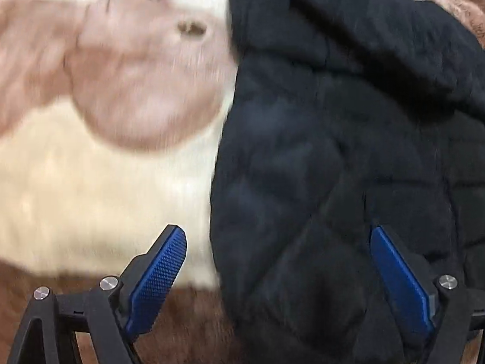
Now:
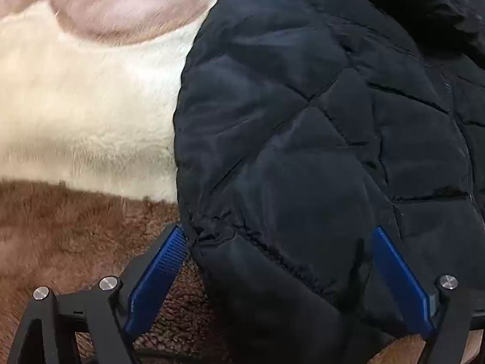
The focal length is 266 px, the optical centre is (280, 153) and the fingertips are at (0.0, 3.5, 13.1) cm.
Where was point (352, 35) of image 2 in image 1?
[348, 133]
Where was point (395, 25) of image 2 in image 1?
[390, 102]
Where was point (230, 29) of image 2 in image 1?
[245, 155]
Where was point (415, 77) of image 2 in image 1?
[404, 159]
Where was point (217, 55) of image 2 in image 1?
[237, 181]
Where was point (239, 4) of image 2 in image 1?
[250, 121]
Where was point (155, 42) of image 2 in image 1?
[180, 152]
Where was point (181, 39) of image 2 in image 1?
[202, 148]
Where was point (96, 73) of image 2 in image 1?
[133, 185]
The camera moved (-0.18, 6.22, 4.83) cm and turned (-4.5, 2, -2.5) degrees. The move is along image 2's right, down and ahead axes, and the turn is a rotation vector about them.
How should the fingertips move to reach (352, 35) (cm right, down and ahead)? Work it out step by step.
Same point in image 1: (348, 133)
Lens distortion: too large to triangulate
Depth: about 19.6 cm
Right of the camera: about 5.8 cm
Down from the camera: about -9.6 cm
Offset = (right, down, depth) - fingertips = (5.8, -9.6, 19.6) - (0.0, 3.5, 13.1) = (5.8, -13.1, 6.5) cm
Is that point where the fingertips would close? no
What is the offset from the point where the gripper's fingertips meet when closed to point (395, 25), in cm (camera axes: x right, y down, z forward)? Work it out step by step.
Same point in image 1: (390, 102)
Lens distortion: too large to triangulate
Depth: about 24.2 cm
Right of the camera: about 12.4 cm
Down from the camera: about -13.7 cm
Offset = (right, down, depth) - fingertips = (12.4, -13.7, 24.2) - (0.0, 3.5, 13.1) = (12.4, -17.2, 11.1) cm
Is that point where the fingertips would close? no
